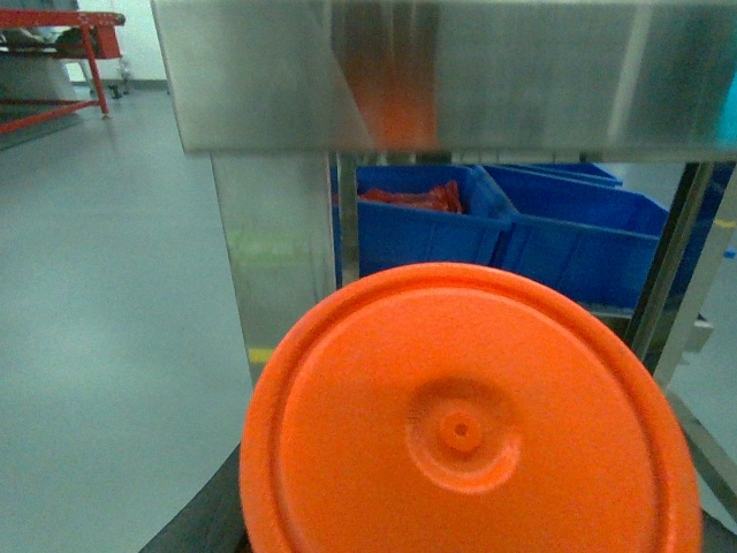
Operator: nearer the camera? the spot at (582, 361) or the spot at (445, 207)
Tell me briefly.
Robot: That would be the spot at (582, 361).
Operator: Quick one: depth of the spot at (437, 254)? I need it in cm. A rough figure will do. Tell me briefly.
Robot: The camera is 90 centimeters from the spot at (437, 254).
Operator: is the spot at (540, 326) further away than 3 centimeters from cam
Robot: yes
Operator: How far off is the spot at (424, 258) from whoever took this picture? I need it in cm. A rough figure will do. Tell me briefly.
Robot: Its depth is about 91 centimeters.
